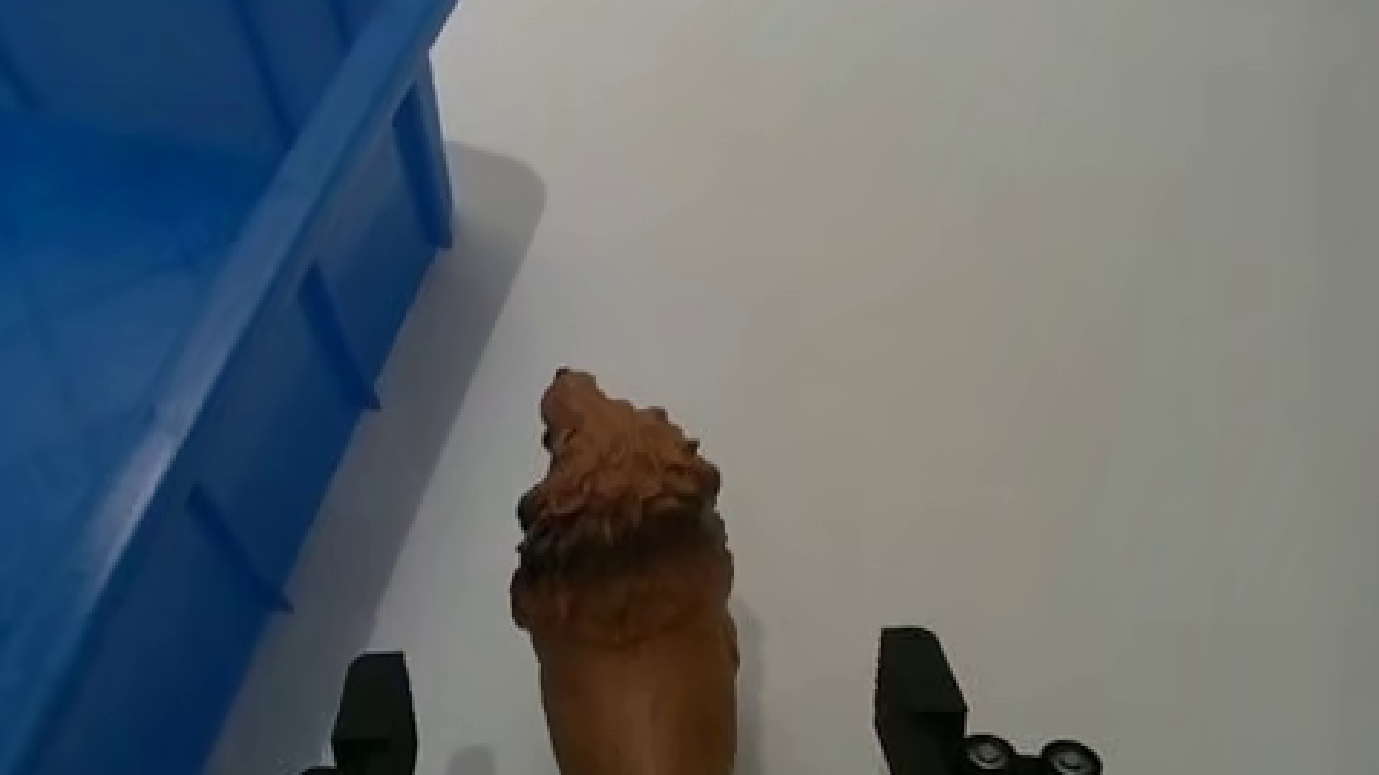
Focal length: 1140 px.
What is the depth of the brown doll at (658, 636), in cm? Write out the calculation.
True size ~ 3.0 cm
Opposite edges: (530, 643), (734, 633)
Size in the image = sqrt((734 - 530)**2 + (643 - 633)**2) = 204 px
Distance = focal length * true size / size in the image = 1140 * 3.0 / 204 = 16.8 cm
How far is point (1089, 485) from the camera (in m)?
0.232
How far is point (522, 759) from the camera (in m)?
0.205
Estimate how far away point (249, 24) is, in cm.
24.6
